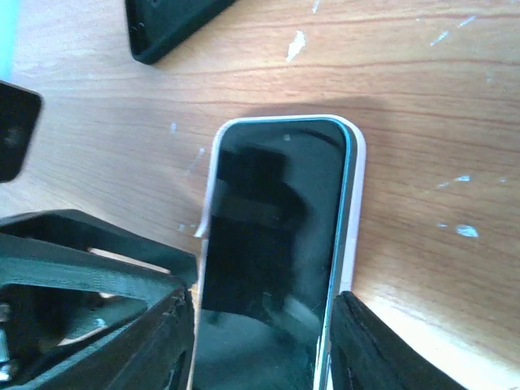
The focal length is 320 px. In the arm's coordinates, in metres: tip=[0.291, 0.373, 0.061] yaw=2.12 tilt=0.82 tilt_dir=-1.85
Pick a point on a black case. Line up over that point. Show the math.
Black case: at (159, 23)
Spot straight below the gripper: (306, 287)
Gap right in the image ≈ -0.113 m
Gap up in the image ≈ 0.156 m
Image right, in the arm's axes = (cos(yaw), sin(yaw)) = (cos(2.12), sin(2.12)) = (-0.522, 0.853)
Image up, in the arm's axes = (-sin(yaw), cos(yaw)) = (-0.853, -0.522)
Move = gap right · image right + gap up · image up = -0.113 · (-0.522, 0.853) + 0.156 · (-0.853, -0.522) = (-0.074, -0.178) m
New position = tip + move = (0.291, 0.373) + (-0.074, -0.178) = (0.217, 0.195) m
Distance to move = √((-0.074)² + (-0.178)²) = 0.193 m
Already lined up (within 0.02 m)? 0.193 ≥ 0.02, so no
